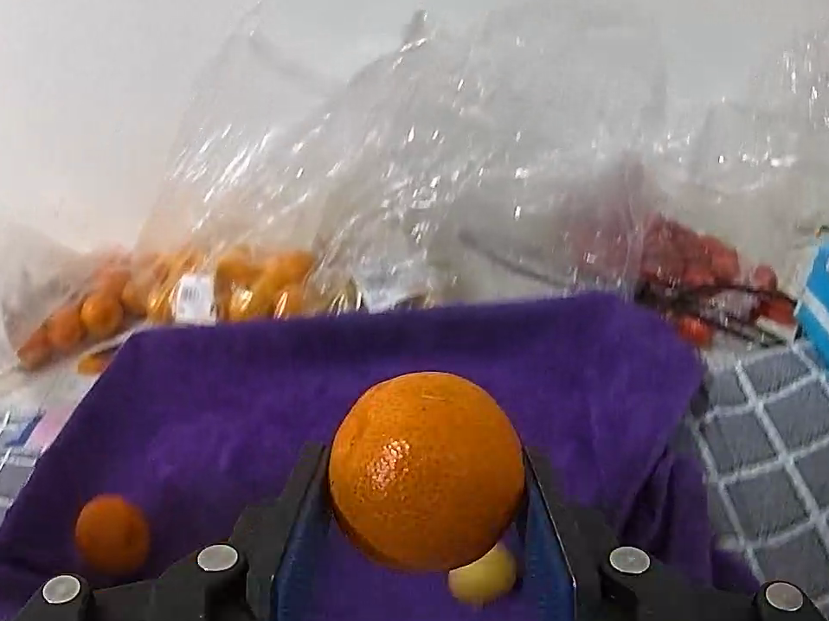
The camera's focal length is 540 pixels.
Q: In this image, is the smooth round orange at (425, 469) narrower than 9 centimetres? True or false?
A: True.
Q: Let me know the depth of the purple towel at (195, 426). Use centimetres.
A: 30.0 centimetres.
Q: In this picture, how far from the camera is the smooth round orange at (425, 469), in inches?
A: 3.9 inches.
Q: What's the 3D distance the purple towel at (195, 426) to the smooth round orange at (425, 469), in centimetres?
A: 24.8 centimetres.
